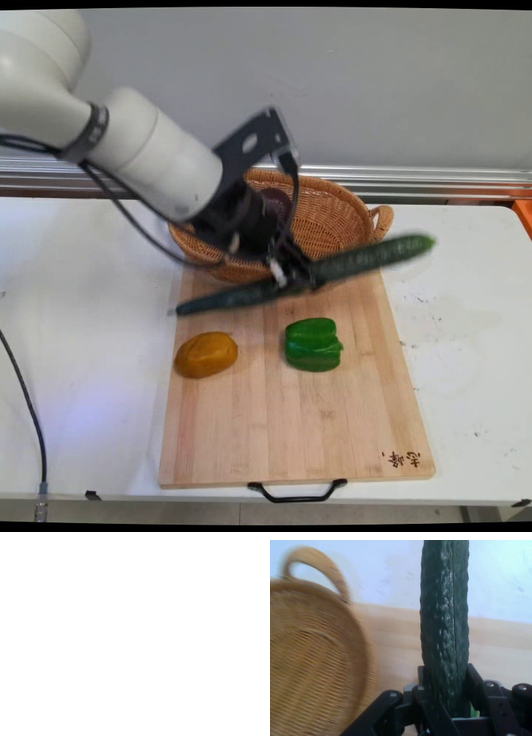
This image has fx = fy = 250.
Which one is farther, camera-wise: the basket seen at (311, 662) or the cucumber seen at (444, 629)?
[A] the cucumber
[B] the basket
[B] the basket
Do you think the spot at pixel (379, 687) or the spot at pixel (475, 549) is closer to the camera?
[A] the spot at pixel (379, 687)
[B] the spot at pixel (475, 549)
[A] the spot at pixel (379, 687)
Is the spot at pixel (456, 652) at less than 330 mm from the camera?
[A] No
[B] Yes
[B] Yes
From the viewpoint of this shot, is the spot at pixel (410, 553) under 200 mm away?
[A] No
[B] Yes
[A] No
What is the depth value of the spot at pixel (291, 614)?
[A] 717 mm
[B] 1398 mm
[C] 368 mm
[D] 2726 mm
[C] 368 mm
Estimate depth: the spot at pixel (393, 665).
[A] 208 mm
[B] 63 mm
[C] 115 mm
[D] 377 mm
[D] 377 mm
So how far away from us is the spot at pixel (314, 603) in this picture?
[A] 365 mm
[B] 235 mm
[A] 365 mm
If you stretched a string from the basket seen at (311, 662) straight to the cucumber seen at (444, 629), how long would it be?
[A] 269 mm
[B] 172 mm
[A] 269 mm
